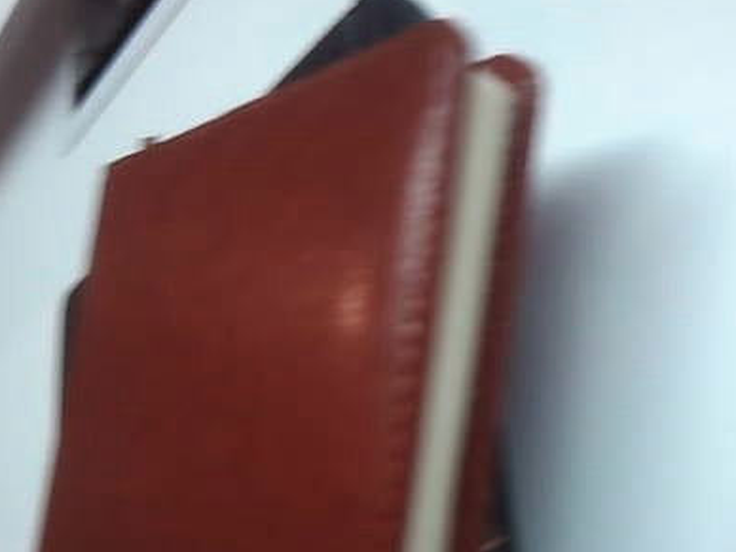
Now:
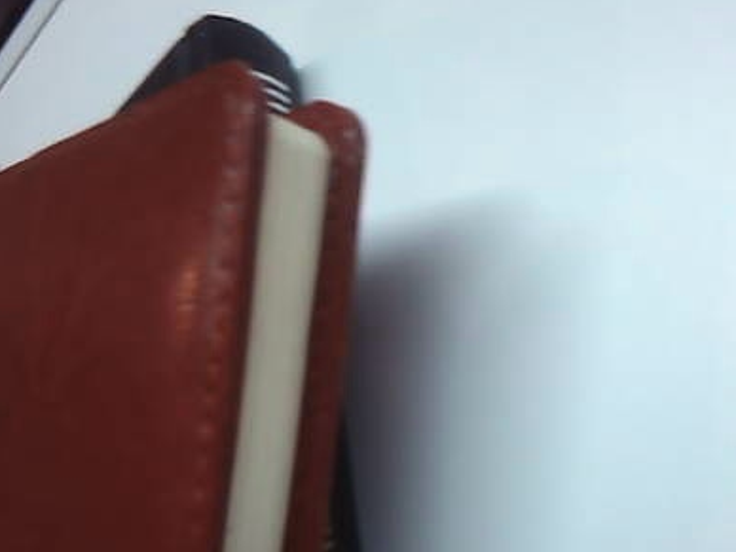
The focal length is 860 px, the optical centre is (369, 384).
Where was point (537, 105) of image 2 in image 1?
[691, 56]
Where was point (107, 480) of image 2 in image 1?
[316, 377]
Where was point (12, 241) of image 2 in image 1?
[202, 186]
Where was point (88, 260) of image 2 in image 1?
[289, 194]
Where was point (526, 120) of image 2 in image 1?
[679, 70]
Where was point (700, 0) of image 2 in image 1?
out of view
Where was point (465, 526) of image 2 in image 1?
[618, 434]
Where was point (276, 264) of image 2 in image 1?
[474, 186]
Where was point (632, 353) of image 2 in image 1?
out of view
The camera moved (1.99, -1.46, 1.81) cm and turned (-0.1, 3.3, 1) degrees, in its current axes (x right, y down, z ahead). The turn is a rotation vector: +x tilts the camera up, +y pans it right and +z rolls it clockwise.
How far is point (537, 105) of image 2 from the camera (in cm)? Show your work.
Same point in image 1: (691, 56)
Lens distortion: small
With the camera's turn undone = (691, 56) rotated by (0.1, -3.3, -1) degrees = (630, 56)
Disparity in x = 630 - 537 = 93 px
Pixels from centre = 630 - 369 = 261 px
Depth = (focal length * move right - pixels from centre * move ahead) / disparity = (860 * 1.99 - 261 * 1.81) / 93 = (1711.4 - 472.41) / 93 = 1238.99 / 93 = 13.3 cm
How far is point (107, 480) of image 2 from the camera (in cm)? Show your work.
Same point in image 1: (316, 377)
Lens distortion: small
With the camera's turn undone = (316, 377) rotated by (0.1, -3.3, -1) degrees = (266, 377)
Disparity in x = 266 - 107 = 159 px
Pixels from centre = 266 - 369 = -103 px
Depth = (focal length * move right - pixels from centre * move ahead) / disparity = (860 * 1.99 - (-103) * 1.81) / 159 = (1711.4 - (-186.43)) / 159 = 1897.83 / 159 = 11.9 cm
